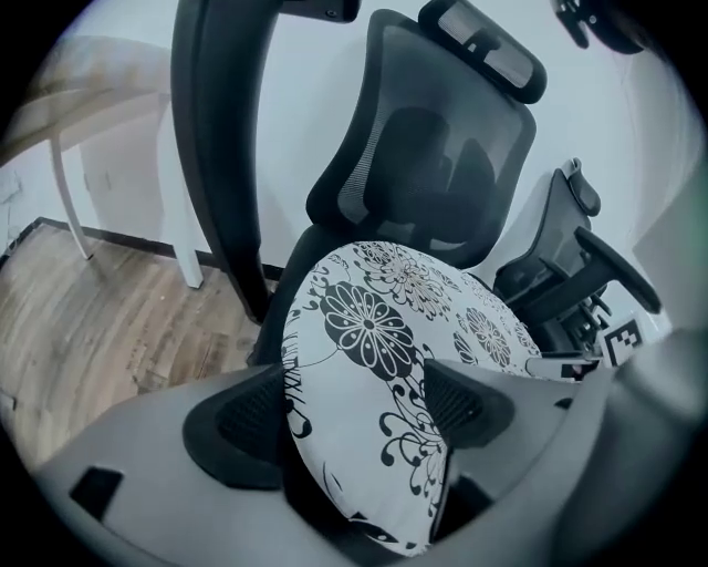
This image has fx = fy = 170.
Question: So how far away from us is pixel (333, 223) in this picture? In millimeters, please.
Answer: It's 327 millimeters away.

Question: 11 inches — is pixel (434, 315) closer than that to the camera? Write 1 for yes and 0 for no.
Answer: 1

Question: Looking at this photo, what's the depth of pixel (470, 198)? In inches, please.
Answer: That's 12.5 inches.

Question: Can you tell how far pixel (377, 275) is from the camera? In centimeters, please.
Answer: 18.1 centimeters.

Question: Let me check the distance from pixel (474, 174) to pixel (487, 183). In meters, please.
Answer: Somewhere around 0.048 meters.

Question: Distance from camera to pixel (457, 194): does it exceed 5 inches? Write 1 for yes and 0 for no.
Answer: 1

